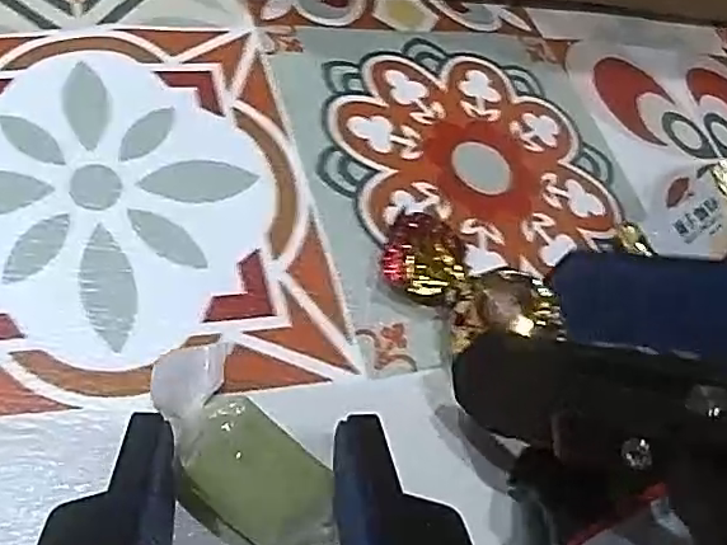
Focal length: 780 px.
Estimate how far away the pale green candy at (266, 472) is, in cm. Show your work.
Real size ≈ 1.8 cm
Opposite edges: (224, 522), (296, 439)
Size in pixels = √((296 − 224)² + (522 − 439)²) = 110 px
Distance from the camera = focal length × real size ÷ size in pixels = 780 × 1.8 ÷ 110 = 12.8 cm
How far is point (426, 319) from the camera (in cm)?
15.6
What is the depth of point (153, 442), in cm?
11.5
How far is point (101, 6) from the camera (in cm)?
19.3
